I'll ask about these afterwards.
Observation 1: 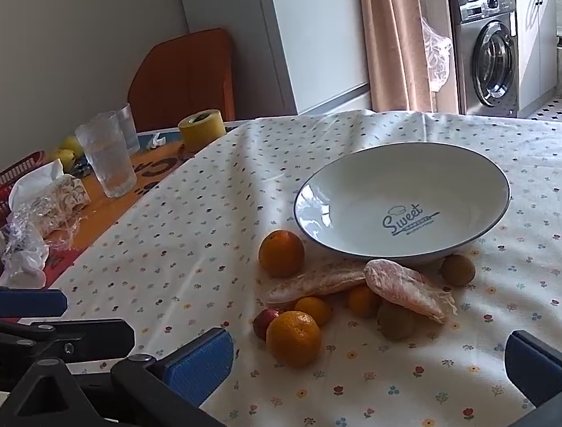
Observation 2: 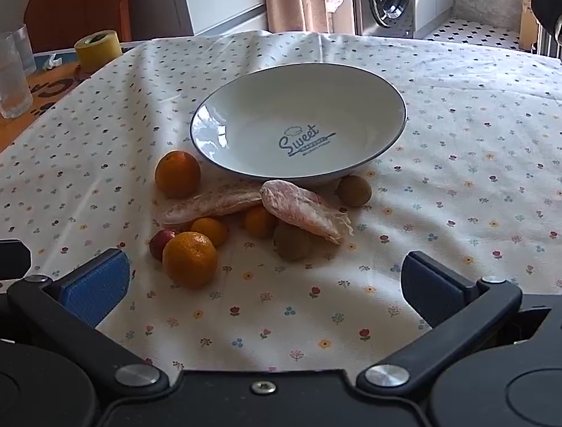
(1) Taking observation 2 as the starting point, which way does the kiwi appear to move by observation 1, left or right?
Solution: right
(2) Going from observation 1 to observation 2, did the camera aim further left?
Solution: no
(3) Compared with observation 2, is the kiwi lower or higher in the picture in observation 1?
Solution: lower
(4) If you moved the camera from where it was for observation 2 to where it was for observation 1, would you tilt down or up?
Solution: up
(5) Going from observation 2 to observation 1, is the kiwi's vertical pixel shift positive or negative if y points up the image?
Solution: negative
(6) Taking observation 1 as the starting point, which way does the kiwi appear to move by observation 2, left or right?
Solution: left
